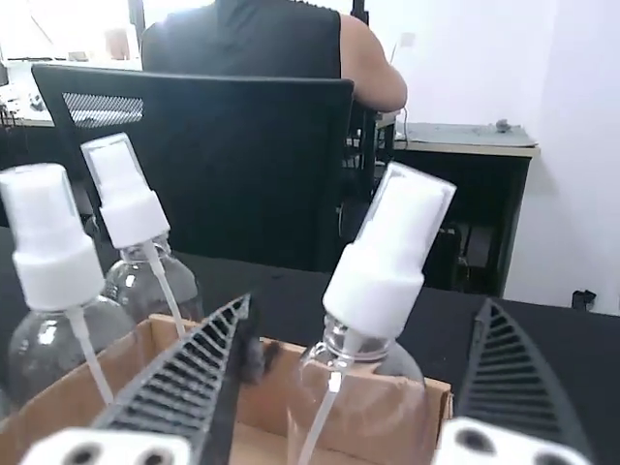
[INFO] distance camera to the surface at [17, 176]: 12.6 centimetres.
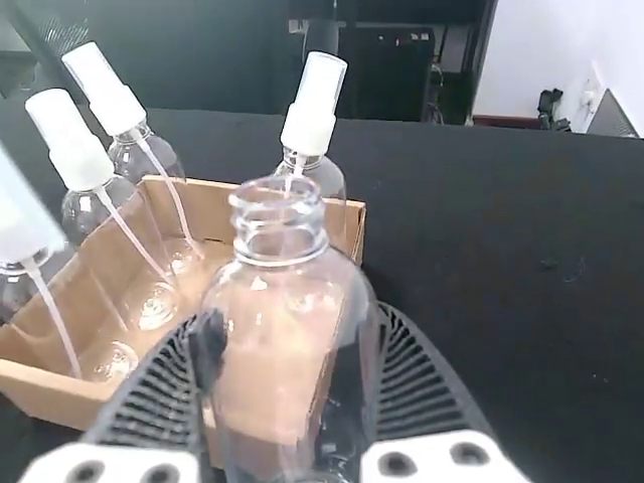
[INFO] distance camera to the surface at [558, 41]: 136.2 centimetres.
